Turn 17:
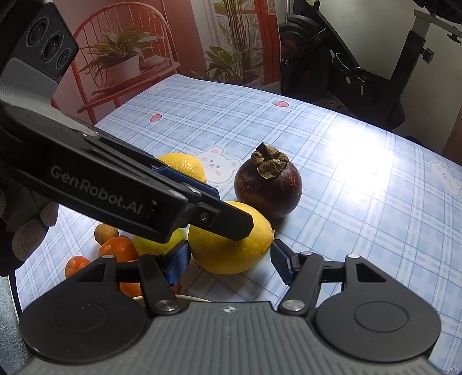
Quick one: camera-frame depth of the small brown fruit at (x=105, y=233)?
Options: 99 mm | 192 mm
192 mm

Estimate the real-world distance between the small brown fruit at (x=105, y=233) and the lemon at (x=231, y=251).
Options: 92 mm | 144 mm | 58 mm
144 mm

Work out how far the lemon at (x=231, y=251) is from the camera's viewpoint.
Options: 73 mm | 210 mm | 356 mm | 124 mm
124 mm

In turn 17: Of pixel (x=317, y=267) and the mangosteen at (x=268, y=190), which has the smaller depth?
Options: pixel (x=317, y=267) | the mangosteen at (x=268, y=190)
pixel (x=317, y=267)

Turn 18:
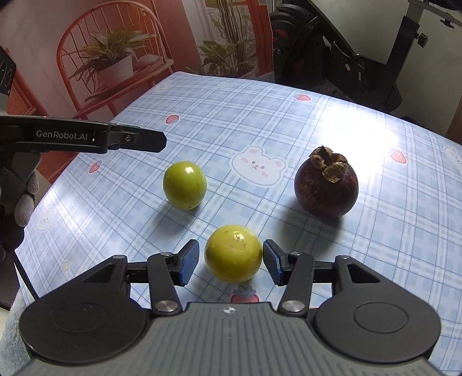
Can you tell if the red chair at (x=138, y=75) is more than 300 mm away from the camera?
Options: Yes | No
Yes

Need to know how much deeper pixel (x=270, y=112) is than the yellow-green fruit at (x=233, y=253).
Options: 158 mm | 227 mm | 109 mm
158 mm

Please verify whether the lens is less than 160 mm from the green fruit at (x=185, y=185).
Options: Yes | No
No

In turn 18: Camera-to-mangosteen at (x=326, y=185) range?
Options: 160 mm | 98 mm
160 mm

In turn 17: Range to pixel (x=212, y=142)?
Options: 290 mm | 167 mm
290 mm

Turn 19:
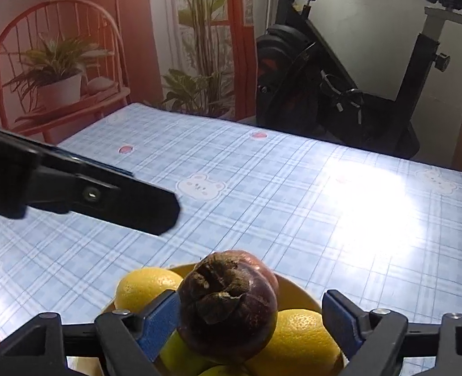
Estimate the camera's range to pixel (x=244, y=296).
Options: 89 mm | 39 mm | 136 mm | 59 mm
136 mm

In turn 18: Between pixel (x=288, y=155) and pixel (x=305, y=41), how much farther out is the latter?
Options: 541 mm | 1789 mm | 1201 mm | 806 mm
541 mm

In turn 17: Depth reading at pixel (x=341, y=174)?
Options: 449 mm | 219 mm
219 mm

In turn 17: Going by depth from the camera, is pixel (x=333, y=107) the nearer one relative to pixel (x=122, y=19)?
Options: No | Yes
No

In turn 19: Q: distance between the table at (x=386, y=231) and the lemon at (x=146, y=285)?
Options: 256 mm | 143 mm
256 mm

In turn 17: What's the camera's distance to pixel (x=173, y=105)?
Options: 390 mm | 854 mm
390 mm

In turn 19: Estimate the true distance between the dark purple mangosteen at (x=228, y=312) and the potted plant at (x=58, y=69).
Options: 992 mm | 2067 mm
992 mm

